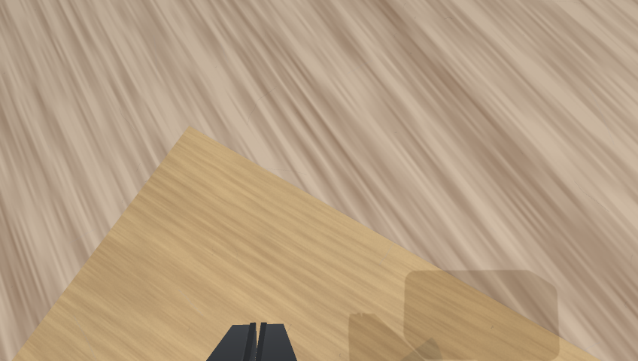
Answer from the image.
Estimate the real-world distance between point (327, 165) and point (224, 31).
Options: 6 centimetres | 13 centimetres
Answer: 13 centimetres
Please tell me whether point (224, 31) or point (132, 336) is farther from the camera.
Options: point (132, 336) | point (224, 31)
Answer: point (224, 31)
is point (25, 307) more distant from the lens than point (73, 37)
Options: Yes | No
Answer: No
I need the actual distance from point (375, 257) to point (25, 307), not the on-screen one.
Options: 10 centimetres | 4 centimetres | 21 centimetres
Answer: 21 centimetres
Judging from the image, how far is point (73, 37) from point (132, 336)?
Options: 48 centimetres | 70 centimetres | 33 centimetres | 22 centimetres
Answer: 22 centimetres
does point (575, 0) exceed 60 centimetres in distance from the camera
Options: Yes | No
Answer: No
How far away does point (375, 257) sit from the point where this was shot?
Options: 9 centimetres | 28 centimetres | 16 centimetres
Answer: 28 centimetres
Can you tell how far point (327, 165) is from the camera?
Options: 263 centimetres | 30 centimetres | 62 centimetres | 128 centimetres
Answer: 30 centimetres
